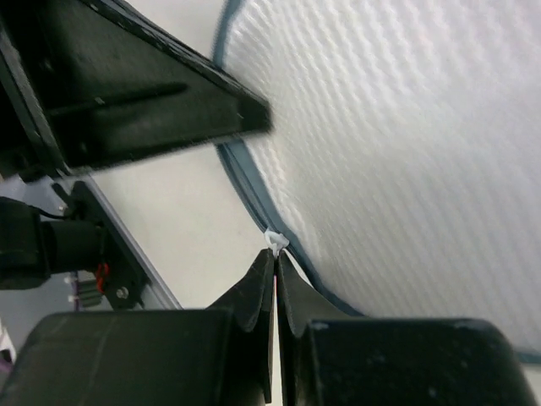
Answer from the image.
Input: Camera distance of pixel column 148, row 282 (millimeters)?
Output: 381
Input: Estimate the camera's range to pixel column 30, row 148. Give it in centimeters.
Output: 12.7
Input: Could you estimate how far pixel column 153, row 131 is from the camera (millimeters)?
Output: 135
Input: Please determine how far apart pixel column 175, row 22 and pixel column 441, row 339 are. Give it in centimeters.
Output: 41.0
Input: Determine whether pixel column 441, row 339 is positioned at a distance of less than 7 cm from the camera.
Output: yes
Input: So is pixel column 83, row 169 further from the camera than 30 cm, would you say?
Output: no
